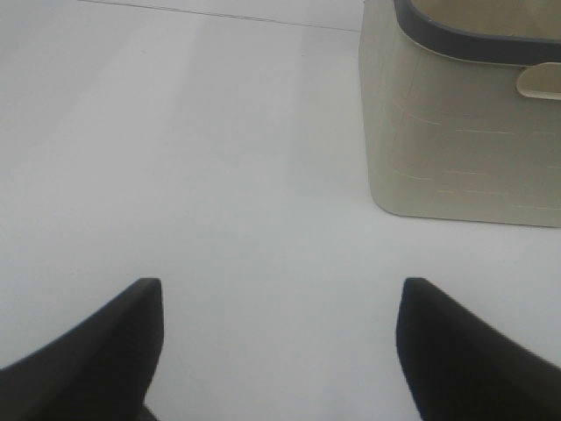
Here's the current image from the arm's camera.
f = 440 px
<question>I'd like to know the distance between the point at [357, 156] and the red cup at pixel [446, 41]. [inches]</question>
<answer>The camera can't see the red cup from here.</answer>
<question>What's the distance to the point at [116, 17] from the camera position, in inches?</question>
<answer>About 25.6 inches</answer>
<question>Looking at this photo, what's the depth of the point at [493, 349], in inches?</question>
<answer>About 3.2 inches</answer>
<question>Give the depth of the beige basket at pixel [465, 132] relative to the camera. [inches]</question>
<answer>About 13.2 inches</answer>
